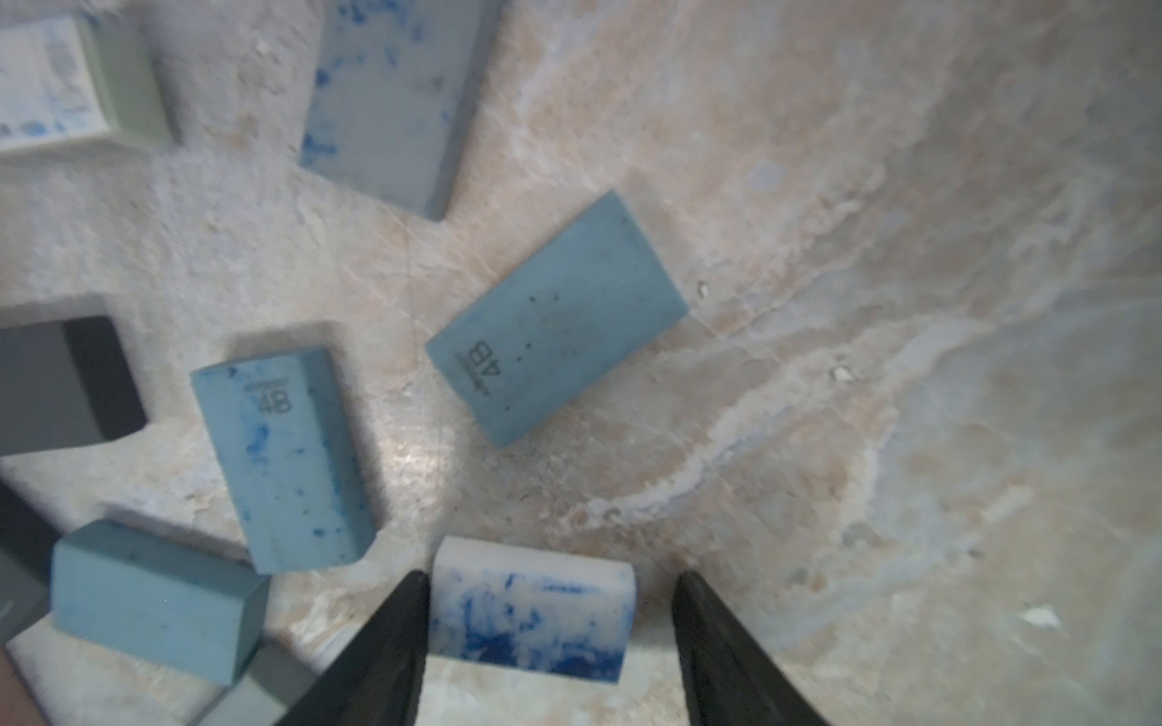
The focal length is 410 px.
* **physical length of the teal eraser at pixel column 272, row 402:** 4.4cm
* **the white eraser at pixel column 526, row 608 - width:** 2.5cm
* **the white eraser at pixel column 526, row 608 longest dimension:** 4.4cm
